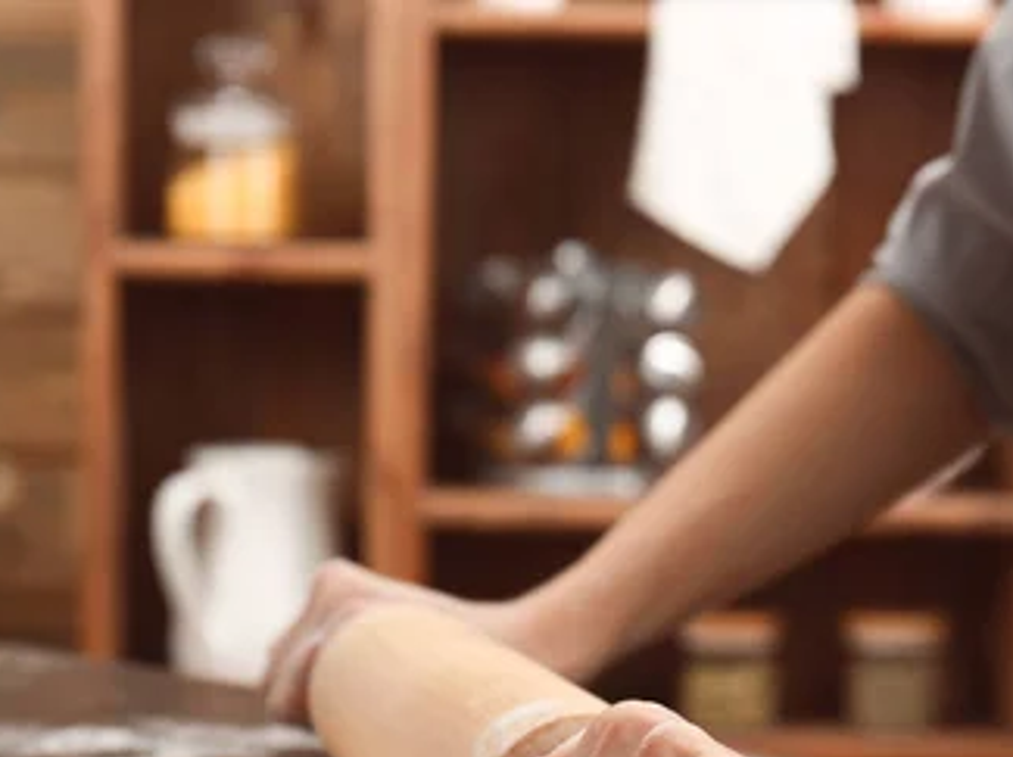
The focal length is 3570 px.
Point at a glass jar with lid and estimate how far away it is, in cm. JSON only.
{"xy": [232, 151], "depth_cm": 281.5}
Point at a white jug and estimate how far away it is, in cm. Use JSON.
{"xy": [241, 549], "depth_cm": 277.2}
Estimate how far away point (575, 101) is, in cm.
300.4
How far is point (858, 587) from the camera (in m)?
3.047
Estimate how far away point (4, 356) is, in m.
3.031
